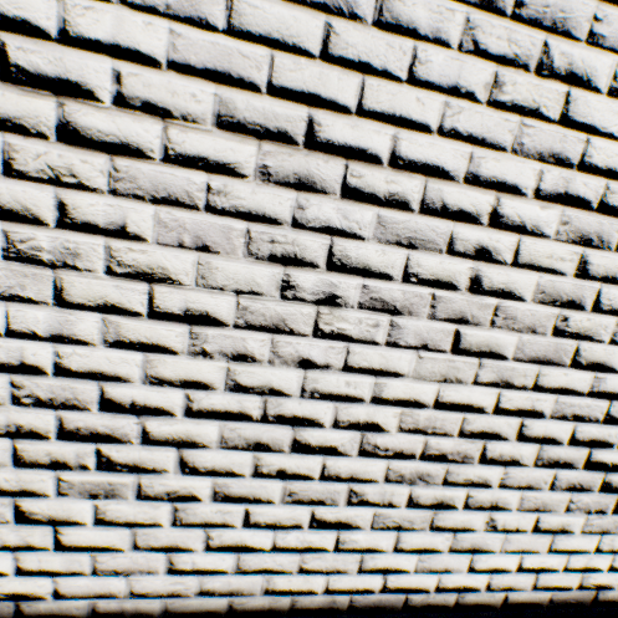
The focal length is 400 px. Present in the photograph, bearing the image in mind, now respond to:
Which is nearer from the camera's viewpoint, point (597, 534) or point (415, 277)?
point (415, 277)

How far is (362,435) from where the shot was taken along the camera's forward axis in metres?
1.51

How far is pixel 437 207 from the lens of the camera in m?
1.23

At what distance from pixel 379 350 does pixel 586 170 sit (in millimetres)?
913

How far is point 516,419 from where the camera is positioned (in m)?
1.55

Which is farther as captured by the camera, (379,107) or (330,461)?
(330,461)

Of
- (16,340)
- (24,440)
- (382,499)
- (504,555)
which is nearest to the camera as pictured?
(16,340)

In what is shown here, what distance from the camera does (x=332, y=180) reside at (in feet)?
3.86

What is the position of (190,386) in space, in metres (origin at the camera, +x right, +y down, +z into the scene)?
(-0.39, 0.25, 1.37)

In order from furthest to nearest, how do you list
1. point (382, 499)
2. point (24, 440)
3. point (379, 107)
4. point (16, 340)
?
point (382, 499) → point (24, 440) → point (16, 340) → point (379, 107)

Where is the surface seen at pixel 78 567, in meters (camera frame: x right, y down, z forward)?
(-0.83, 0.94, 1.58)

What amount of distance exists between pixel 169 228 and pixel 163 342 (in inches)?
14.4

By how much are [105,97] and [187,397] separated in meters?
0.92

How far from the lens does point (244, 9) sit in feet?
3.31

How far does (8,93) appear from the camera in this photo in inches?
41.0

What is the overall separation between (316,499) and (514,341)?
0.96 m

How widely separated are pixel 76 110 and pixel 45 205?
10.8 inches

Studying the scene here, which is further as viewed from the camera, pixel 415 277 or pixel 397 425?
pixel 397 425

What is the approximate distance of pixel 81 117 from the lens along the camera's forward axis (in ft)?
3.52

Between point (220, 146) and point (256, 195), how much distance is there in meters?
0.17

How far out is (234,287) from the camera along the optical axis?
49.9 inches

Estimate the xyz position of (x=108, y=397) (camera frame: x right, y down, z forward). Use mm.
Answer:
(-639, 281, 1357)

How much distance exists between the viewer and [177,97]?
1.07 meters
